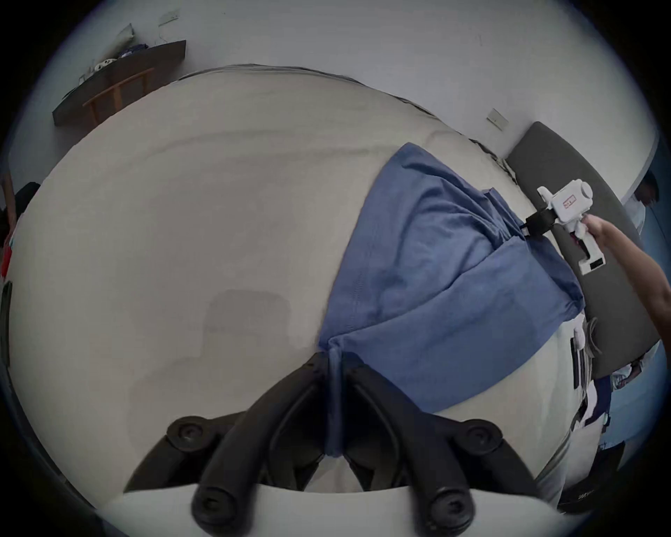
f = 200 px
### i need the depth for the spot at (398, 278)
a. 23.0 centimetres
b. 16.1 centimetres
b

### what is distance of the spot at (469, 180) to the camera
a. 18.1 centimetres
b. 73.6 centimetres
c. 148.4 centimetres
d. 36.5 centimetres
d

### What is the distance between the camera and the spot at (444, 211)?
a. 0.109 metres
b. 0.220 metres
b

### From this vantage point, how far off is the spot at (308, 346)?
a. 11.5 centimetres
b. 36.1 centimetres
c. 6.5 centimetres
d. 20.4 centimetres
a

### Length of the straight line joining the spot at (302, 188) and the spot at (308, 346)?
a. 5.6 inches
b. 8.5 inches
a

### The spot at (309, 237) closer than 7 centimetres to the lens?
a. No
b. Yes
a

